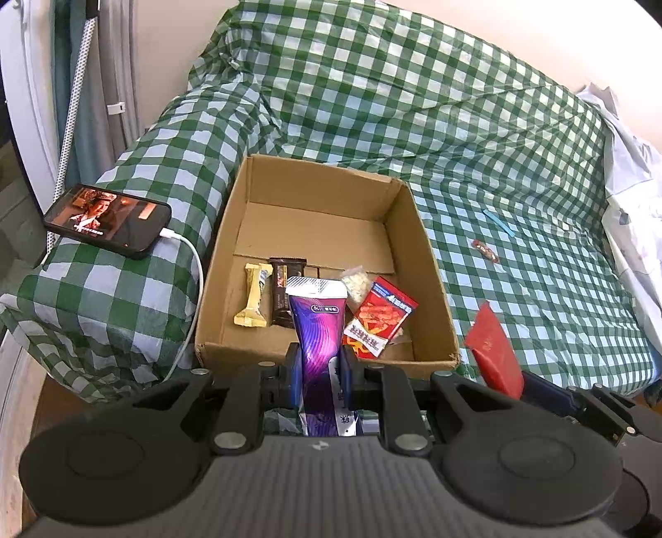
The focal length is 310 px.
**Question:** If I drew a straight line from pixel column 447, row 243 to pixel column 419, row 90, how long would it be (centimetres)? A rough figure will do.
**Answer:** Pixel column 447, row 243 and pixel column 419, row 90 are 39 centimetres apart.

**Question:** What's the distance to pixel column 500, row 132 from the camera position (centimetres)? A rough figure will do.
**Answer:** The camera is separated from pixel column 500, row 132 by 68 centimetres.

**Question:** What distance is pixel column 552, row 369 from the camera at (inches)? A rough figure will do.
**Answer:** Along the camera's viewing axis, pixel column 552, row 369 is 18 inches out.

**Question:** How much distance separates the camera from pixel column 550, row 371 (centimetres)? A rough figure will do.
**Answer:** In camera coordinates, pixel column 550, row 371 has a depth of 46 centimetres.

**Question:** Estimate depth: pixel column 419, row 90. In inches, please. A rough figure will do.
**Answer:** The distance from the camera to pixel column 419, row 90 is 25 inches.

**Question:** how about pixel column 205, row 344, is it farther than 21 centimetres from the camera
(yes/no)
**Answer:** Yes.

